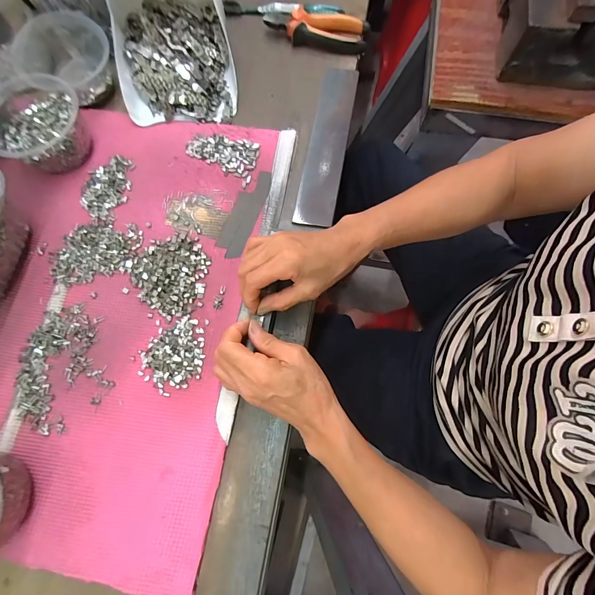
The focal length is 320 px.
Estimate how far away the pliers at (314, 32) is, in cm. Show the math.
Edges: (262, 19), (364, 36)
Real span across the line of sight ~ 15.2 cm
Apparent span = sqrt((364 - 262)**2 + (36 - 19)**2) = 103 px
Depth = focal length * real span / apparent span = 320 * 15.2 / 103 = 47.2 cm
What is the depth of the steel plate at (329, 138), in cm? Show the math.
Edges: (342, 69), (311, 225)
Real span across the line of sight ~ 21.4 cm
Apparent span = sqrt((342 - 311)**2 + (225 - 69)**2) = 159 px
Depth = focal length * real span / apparent span = 320 * 21.4 / 159 = 43.1 cm
